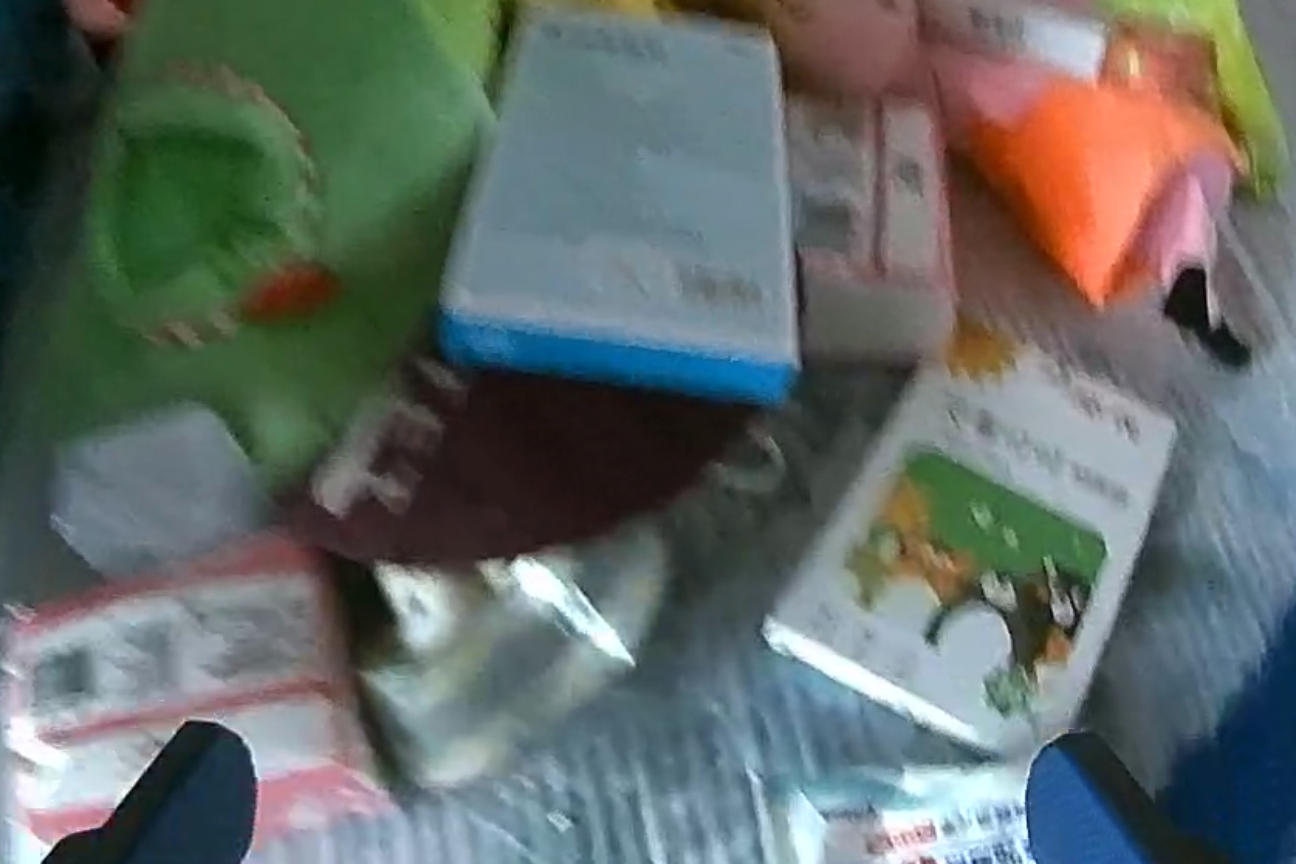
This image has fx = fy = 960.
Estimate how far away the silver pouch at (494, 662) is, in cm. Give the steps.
Real size ≈ 8.4 cm
Edge pixels: (360, 686), (650, 636)
Apparent size = √((650 - 360)² + (686 - 636)²) = 294 px
Depth = focal length · real size / apparent size = 960 · 8.4 / 294 = 27.4 cm
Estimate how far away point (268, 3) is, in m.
0.258
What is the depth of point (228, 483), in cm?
27.4
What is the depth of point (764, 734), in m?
0.286
